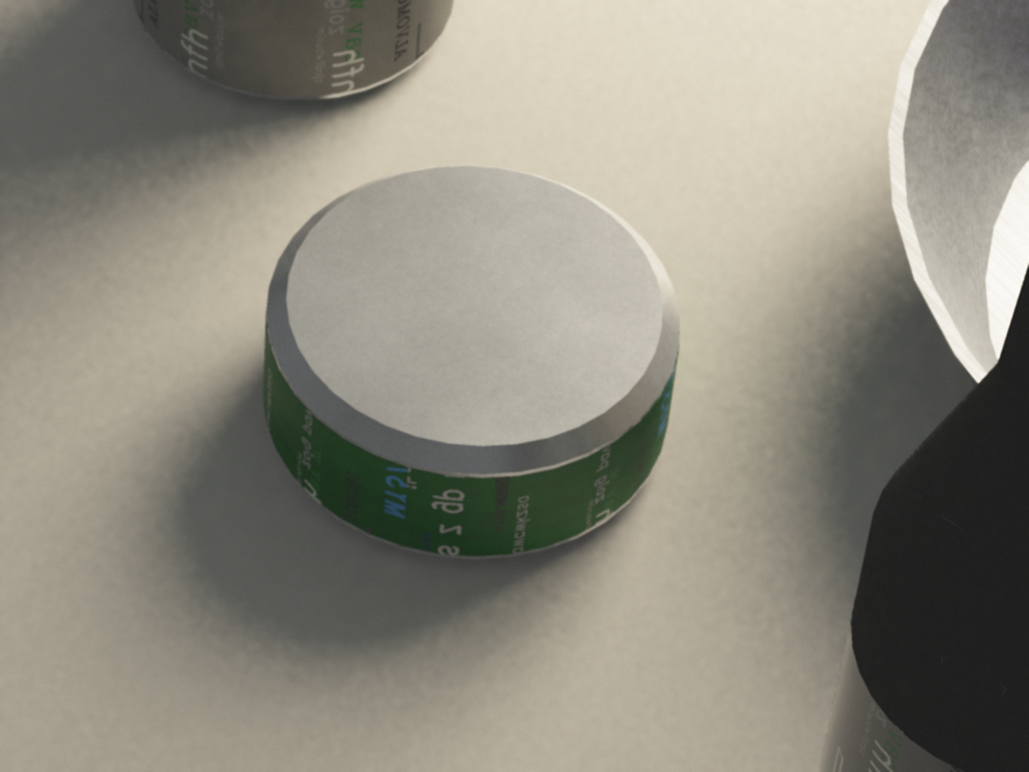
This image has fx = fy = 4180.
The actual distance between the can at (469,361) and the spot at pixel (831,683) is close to 9.7 cm.
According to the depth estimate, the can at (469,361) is 84.2 cm from the camera.
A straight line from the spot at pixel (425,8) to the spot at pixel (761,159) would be 8.2 cm long.
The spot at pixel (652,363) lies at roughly 84.6 cm from the camera.
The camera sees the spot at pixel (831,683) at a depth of 83.9 cm.
